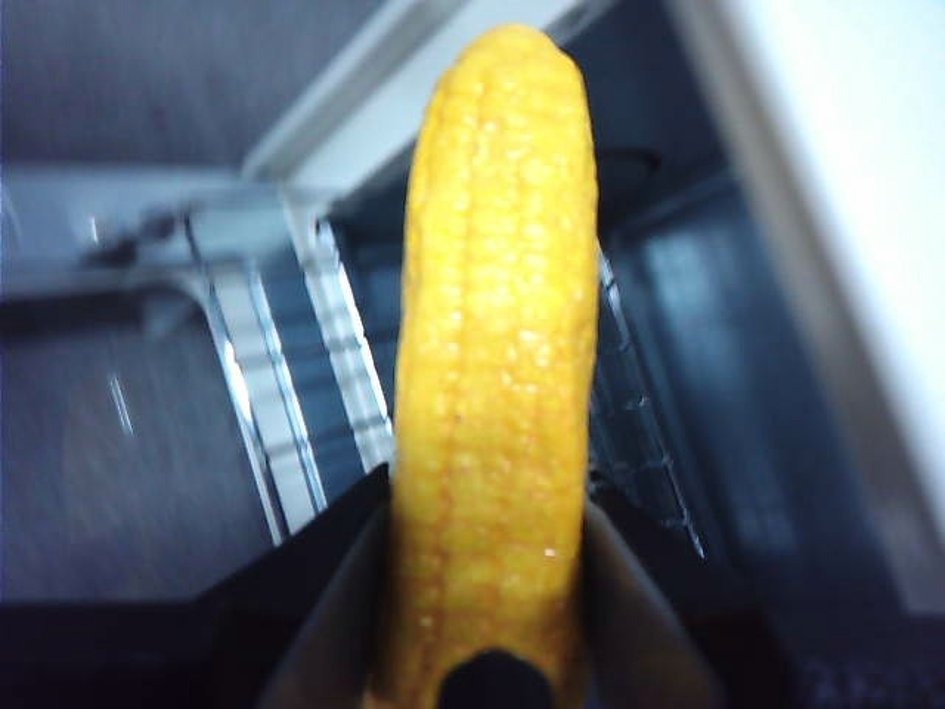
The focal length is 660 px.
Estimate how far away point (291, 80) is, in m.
0.290
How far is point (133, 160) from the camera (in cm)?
23.4
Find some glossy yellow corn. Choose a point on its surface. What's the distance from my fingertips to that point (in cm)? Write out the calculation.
Where the fingertips would meet: at (483, 480), depth ≈ 13.4 cm
Glossy yellow corn: at (499, 266), depth ≈ 10.2 cm
Ahead = object depth - fingertip depth = 10.2 - 13.4 = -3.2 cm
Right of the fingertips ≈ 0.3 cm
Down from the fingertips ≈ -3.9 cm
Distance = √(ahead² + right² + down²) = √((-3.2)² + 0.3² + (-3.9)²) = 5.1 cm
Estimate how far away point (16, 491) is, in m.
0.184
